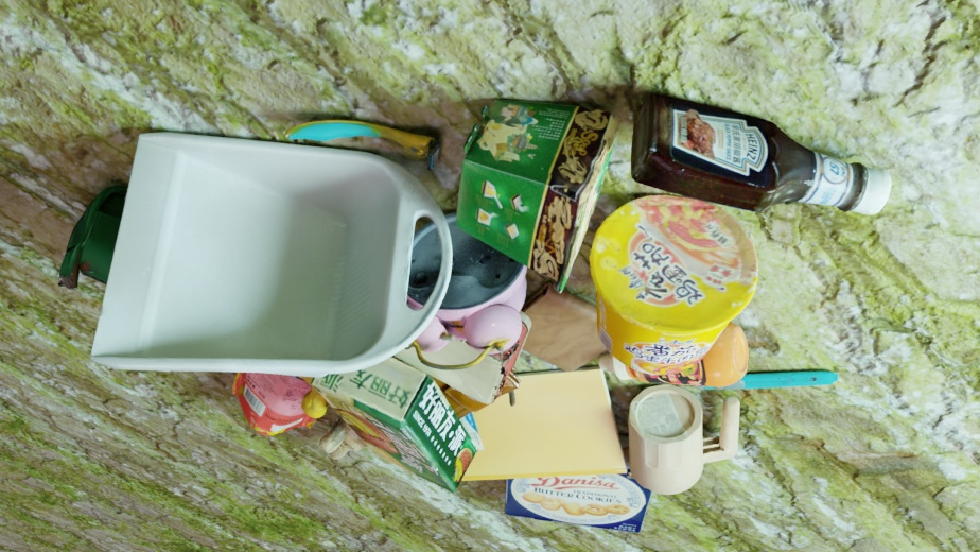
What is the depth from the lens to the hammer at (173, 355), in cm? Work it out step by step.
Edges: (93, 346), (336, 355)
Actual size parallel to the image plane ≈ 26.0 cm
Apparent size = √((336 − 93)² + (355 − 346)²) = 243 px
Focal length ≈ 970 px
Depth = focal length × actual size ÷ apparent size = 970 × 26.0 ÷ 243 = 103.8 cm
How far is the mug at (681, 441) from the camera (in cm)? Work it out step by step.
Edges: (628, 439), (739, 439)
Actual size parallel to the image plane ≈ 12.3 cm
Apparent size = 739 − 628 = 111 px
Depth = focal length × actual size ÷ apparent size = 970 × 12.3 ÷ 111 = 107.5 cm
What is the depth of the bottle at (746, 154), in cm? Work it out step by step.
Edges: (632, 134), (890, 193)
Actual size parallel to the image plane ≈ 20.2 cm
Apparent size = √((890 − 632)² + (193 − 134)²) = 265 px
Depth = focal length × actual size ÷ apparent size = 970 × 20.2 ÷ 265 = 73.9 cm
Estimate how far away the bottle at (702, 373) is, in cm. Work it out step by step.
Edges: (601, 368), (745, 334)
Actual size parallel to the image plane ≈ 14.9 cm
Apparent size = √((745 − 601)² + (368 − 334)²) = 148 px
Depth = focal length × actual size ÷ apparent size = 970 × 14.9 ÷ 148 = 97.7 cm
